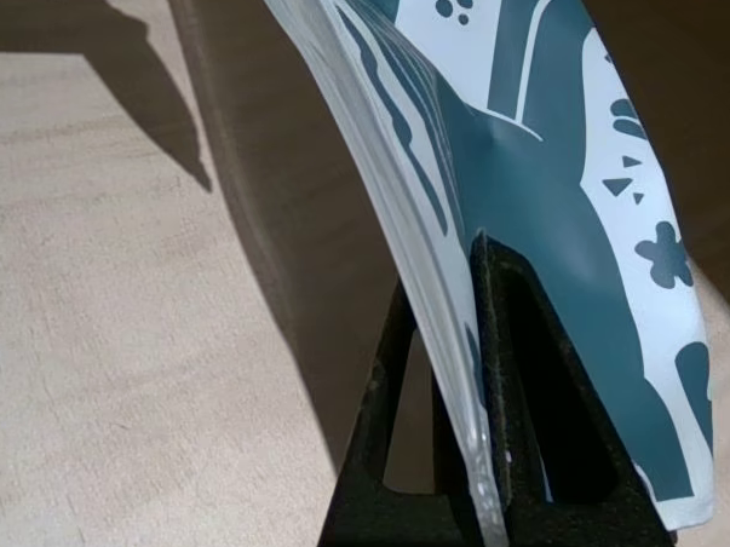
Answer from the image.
(1) Estimate how far from the lens point x=23, y=231 is. In inches, please. Reply in plain English.
Solution: The estimated depth of point x=23, y=231 from the camera is 6.6 inches.
(2) i need the depth for point x=281, y=294
In inches, please. Reply in plain English.
Solution: The distance between the lens and point x=281, y=294 is 6.6 inches.
(3) what depth is point x=56, y=452 at
In inches, please. Reply in plain English.
Solution: The z-distance from the camera to point x=56, y=452 is 5.7 inches.
(4) Please report the distance between the lens and point x=130, y=455. In inches, please. Reply in plain English.
Solution: In this image, the depth of point x=130, y=455 is roughly 5.7 inches.
(5) What distance separates point x=178, y=257 from the camera? In inches, please. Reply in plain English.
Solution: From where the picture was taken, point x=178, y=257 is about 6.6 inches away.
(6) How far off is point x=191, y=324 from whoever took this picture? In inches, please. Reply in plain English.
Solution: Point x=191, y=324 appears at a camera distance of 6.3 inches.
(7) what's the real distance point x=23, y=231 to point x=130, y=455
In inches, please. Reply in plain English.
Solution: The distance separating point x=23, y=231 and point x=130, y=455 is roughly 2.2 inches.
(8) distance from camera to point x=190, y=260? In inches, please. Reply in plain English.
Solution: The camera sees point x=190, y=260 at a depth of 6.6 inches.
